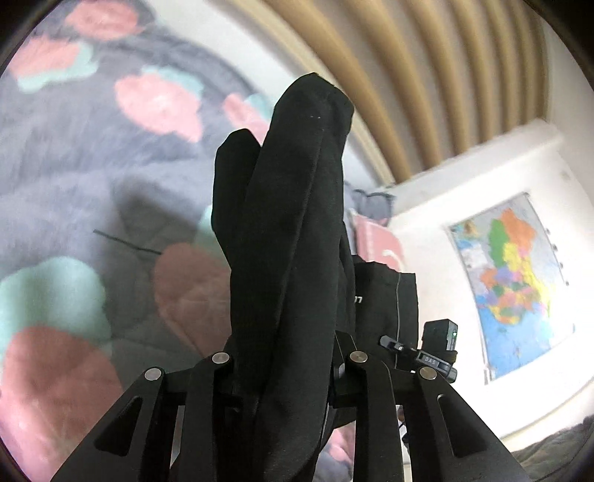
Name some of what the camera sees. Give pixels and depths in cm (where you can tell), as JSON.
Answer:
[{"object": "large black garment", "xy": [285, 229], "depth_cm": 9.1}, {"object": "grey blanket", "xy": [75, 177]}, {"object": "map", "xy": [512, 281]}]

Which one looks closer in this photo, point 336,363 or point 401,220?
point 336,363

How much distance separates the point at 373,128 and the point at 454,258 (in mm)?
762

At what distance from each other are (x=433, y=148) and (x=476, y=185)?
31.2 centimetres

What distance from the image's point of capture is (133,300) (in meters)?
0.20

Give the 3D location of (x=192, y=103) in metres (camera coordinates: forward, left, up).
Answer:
(0.404, 0.227, 0.339)

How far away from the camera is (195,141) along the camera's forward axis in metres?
0.39

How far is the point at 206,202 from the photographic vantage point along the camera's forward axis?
14.54 inches

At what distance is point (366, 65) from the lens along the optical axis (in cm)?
55.9

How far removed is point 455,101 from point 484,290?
2.934 ft

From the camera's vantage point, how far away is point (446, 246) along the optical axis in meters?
1.02

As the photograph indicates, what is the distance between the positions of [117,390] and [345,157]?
1074mm

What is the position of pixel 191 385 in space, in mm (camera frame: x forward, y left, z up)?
(63, 34, -44)

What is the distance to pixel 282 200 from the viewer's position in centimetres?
9.3

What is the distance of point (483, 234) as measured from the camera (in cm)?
90.3

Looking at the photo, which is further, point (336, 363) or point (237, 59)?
point (237, 59)

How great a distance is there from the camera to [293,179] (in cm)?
9.6

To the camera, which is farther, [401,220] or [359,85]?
[401,220]
